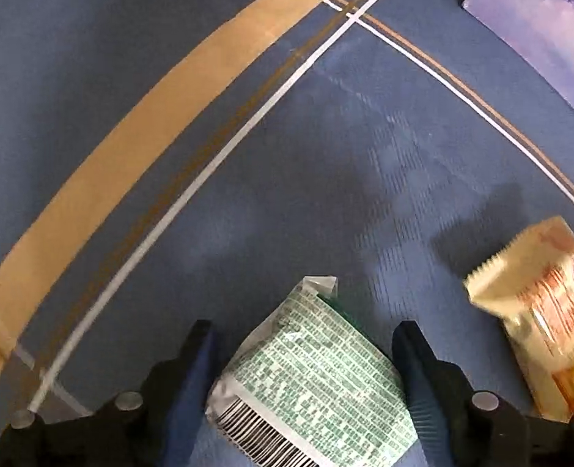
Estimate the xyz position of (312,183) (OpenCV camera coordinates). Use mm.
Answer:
(10, -20, 150)

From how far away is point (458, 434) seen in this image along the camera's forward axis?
63mm

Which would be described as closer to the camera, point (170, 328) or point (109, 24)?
point (170, 328)

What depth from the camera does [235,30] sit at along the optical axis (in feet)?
0.532

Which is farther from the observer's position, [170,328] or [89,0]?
[89,0]

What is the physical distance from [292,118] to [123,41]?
0.093 meters

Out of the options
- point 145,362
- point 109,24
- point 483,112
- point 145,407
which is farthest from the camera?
point 483,112

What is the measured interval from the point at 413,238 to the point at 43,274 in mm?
152

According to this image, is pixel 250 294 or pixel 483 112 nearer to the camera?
pixel 250 294

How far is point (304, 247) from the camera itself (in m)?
0.143

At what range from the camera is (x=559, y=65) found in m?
0.180

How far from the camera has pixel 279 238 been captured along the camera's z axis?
5.62 inches

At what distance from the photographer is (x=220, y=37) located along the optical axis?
160 mm

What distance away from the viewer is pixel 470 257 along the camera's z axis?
155 millimetres

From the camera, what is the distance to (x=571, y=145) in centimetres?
18.6

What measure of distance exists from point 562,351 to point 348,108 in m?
0.141

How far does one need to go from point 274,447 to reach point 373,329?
66 millimetres

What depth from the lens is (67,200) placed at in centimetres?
13.2

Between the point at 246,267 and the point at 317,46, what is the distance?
112mm

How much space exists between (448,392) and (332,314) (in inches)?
1.49

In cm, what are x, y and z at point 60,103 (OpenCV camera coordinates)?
(-10.3, -5.8, 14.0)

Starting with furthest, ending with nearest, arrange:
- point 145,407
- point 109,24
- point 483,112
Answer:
point 483,112, point 109,24, point 145,407

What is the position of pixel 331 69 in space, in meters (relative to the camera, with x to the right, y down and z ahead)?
(0.021, -0.078, 0.165)
